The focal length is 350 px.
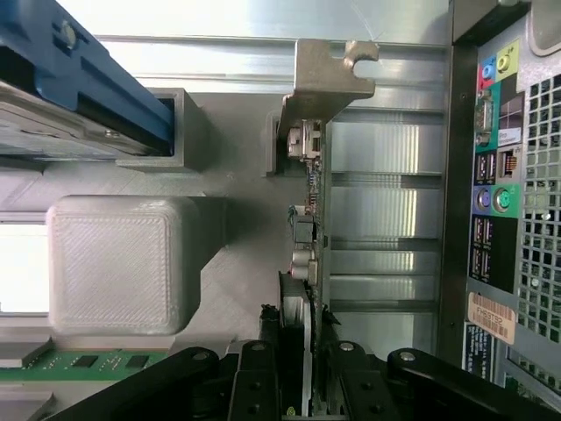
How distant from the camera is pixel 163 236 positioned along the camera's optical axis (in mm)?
67

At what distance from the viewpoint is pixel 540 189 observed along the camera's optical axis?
15.0 cm

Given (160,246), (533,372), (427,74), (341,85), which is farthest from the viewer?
(427,74)

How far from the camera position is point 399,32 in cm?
20.9

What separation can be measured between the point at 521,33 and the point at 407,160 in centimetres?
8.2

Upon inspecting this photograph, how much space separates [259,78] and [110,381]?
19.0 centimetres

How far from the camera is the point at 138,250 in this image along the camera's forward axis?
0.067 metres

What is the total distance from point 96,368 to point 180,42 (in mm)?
195

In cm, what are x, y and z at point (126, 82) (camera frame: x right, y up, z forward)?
(-5.2, 4.5, 11.6)

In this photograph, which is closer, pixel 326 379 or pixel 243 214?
pixel 326 379

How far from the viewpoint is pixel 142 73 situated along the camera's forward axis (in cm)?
20.8

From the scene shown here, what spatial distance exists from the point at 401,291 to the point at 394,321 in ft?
0.065

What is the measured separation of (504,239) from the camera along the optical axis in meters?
0.172

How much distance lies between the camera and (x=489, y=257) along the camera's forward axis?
18.3 cm

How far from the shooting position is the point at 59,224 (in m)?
0.067

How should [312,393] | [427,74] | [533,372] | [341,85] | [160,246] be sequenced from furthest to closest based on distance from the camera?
[427,74] → [533,372] → [312,393] → [341,85] → [160,246]

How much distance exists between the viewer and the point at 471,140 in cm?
19.7

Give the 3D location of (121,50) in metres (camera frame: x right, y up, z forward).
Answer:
(-0.096, 0.099, 0.207)

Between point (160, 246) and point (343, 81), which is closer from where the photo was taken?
point (160, 246)

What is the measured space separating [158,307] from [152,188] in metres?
0.150

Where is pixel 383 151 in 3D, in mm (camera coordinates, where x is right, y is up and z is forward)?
(64, 39, 214)

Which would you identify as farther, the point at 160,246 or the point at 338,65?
the point at 338,65

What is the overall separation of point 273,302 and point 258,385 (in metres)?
0.128
